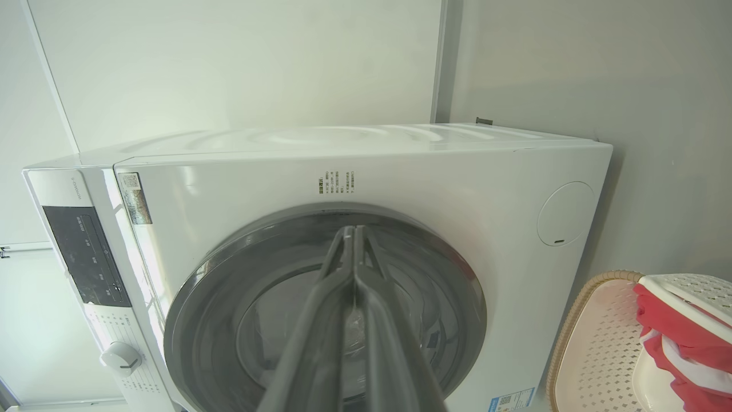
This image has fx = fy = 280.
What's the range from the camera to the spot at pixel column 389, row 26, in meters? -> about 0.870 m
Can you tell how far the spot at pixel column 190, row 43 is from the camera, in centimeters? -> about 79.8 cm
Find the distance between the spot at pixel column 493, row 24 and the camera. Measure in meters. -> about 0.764 m
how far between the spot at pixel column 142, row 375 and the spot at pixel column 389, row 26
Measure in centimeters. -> about 109.3 cm
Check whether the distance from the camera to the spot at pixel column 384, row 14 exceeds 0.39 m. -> yes
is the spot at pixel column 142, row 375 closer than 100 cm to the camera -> yes
